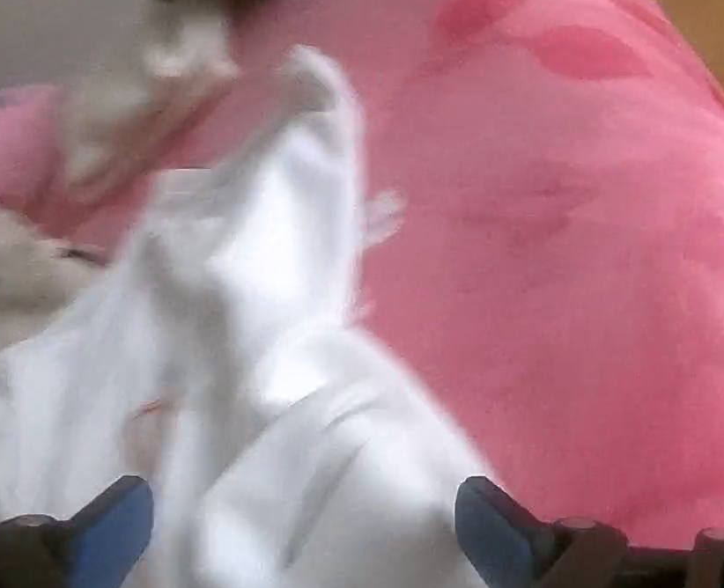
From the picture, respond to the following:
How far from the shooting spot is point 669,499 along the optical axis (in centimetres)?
16.9

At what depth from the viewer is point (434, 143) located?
28.6 cm

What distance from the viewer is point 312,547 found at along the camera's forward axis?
6.88 inches

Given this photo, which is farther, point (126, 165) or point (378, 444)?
point (126, 165)

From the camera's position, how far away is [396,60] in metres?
0.333

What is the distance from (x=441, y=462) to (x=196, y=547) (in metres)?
0.081

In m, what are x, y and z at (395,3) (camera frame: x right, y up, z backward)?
(0.022, 0.171, -0.359)

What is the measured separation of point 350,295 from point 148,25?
0.388 m

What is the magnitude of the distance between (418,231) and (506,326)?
64 mm

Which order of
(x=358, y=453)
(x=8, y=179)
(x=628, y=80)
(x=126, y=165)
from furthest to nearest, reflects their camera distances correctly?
1. (x=8, y=179)
2. (x=126, y=165)
3. (x=628, y=80)
4. (x=358, y=453)

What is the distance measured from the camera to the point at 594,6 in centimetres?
30.3

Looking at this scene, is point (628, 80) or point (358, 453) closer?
point (358, 453)

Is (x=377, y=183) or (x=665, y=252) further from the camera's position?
(x=377, y=183)

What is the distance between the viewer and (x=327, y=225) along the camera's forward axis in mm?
293

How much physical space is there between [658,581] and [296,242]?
0.232 meters

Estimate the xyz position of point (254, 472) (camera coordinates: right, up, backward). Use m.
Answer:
(-0.032, -0.053, -0.189)

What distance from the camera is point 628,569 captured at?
0.082 m

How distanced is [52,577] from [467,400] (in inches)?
6.53

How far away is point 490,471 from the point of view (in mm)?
202

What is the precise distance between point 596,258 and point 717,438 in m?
0.074

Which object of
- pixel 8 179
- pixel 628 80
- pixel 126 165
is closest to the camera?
pixel 628 80

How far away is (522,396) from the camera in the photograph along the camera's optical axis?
0.208 metres

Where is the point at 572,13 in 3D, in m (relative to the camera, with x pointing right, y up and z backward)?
(0.106, 0.140, -0.295)
